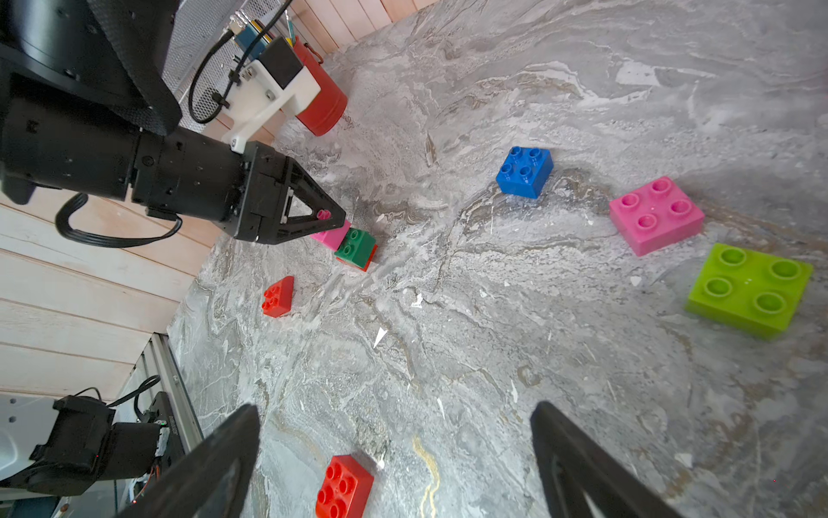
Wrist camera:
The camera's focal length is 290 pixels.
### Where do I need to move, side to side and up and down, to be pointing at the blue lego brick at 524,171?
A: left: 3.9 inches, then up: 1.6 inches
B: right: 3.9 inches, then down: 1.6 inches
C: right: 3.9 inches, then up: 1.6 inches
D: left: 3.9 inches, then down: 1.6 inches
C

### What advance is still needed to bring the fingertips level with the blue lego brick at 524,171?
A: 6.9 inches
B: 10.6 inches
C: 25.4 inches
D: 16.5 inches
A

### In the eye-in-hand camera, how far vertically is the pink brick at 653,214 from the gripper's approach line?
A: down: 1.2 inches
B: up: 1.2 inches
B

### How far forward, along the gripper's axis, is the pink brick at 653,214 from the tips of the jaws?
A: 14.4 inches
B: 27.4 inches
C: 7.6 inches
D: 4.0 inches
D

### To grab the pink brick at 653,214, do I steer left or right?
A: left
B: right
B

